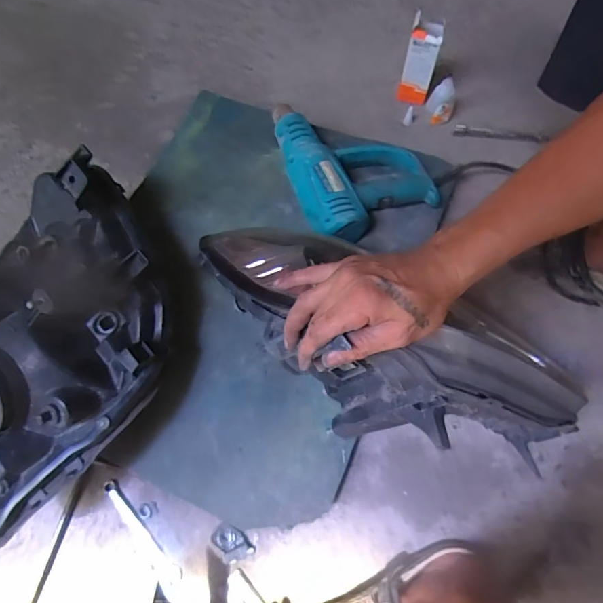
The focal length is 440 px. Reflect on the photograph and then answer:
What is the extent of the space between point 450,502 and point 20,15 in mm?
1150

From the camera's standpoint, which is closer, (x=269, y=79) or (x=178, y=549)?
(x=178, y=549)

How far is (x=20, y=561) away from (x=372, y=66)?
0.940 meters

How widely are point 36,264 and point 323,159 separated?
0.387m

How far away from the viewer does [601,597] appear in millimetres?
508

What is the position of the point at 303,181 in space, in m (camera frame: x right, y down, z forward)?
(0.002, -0.164, 0.600)

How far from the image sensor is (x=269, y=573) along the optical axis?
532mm

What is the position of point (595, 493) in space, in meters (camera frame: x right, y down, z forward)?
(0.366, 0.240, 0.547)

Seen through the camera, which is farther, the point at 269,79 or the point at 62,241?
the point at 269,79

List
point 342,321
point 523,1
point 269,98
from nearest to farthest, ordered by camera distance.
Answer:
point 342,321 < point 269,98 < point 523,1

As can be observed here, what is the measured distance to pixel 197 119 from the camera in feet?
2.298

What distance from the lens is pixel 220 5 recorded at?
835 millimetres

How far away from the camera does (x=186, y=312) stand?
575 millimetres

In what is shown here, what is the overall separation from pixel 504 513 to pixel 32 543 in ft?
1.976

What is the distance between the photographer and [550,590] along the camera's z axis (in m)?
0.506

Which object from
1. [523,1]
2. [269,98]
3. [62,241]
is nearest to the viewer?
[62,241]

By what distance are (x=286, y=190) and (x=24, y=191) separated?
0.449 metres

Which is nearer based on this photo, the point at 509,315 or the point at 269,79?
the point at 509,315

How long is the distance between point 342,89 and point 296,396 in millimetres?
551

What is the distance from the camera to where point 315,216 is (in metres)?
0.589

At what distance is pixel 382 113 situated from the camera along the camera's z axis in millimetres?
755

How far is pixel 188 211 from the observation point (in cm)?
65.1

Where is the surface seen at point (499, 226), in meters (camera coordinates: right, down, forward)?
(0.150, -0.056, 0.334)
